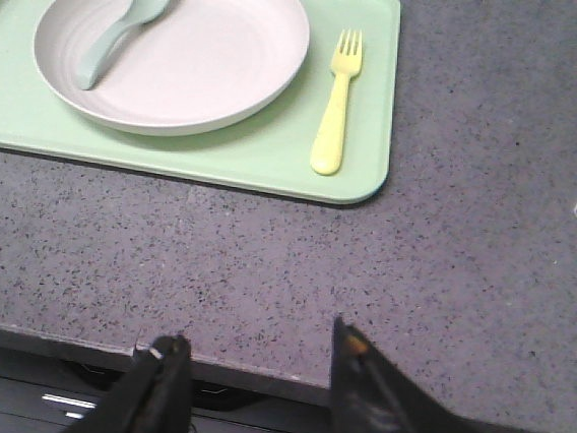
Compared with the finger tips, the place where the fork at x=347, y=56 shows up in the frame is higher.
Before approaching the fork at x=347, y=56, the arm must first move 80mm right and 61mm up.
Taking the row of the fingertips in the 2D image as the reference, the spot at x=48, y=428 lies below it.
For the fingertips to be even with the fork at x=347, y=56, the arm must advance 362mm.
